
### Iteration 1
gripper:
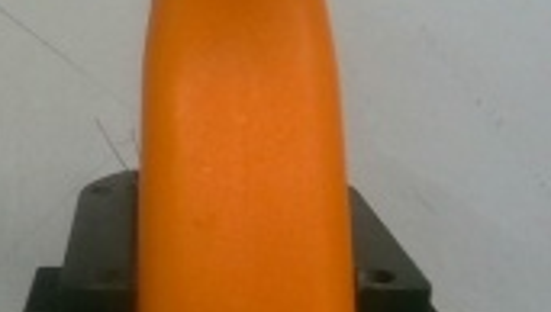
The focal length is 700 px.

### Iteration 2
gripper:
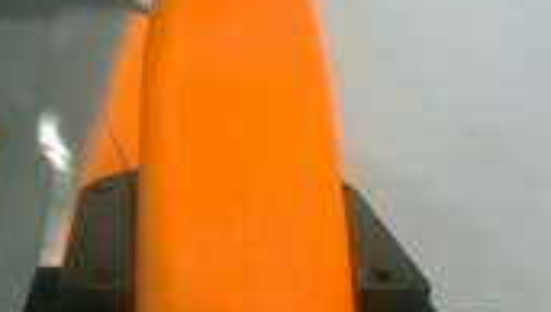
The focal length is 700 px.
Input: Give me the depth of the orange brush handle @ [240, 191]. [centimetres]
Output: ~7.9 cm.
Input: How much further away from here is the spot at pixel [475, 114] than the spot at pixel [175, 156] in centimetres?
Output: ~12.4 cm.
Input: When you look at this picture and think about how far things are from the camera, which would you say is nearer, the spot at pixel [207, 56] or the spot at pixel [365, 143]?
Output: The spot at pixel [207, 56].
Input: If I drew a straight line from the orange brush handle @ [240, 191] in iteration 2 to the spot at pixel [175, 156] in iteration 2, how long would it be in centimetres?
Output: ~0.9 cm.
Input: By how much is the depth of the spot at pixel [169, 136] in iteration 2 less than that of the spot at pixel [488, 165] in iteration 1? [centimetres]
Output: 14.3 cm.
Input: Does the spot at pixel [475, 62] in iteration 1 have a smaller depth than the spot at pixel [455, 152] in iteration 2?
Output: No.
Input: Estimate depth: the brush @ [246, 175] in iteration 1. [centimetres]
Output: ~7.7 cm.
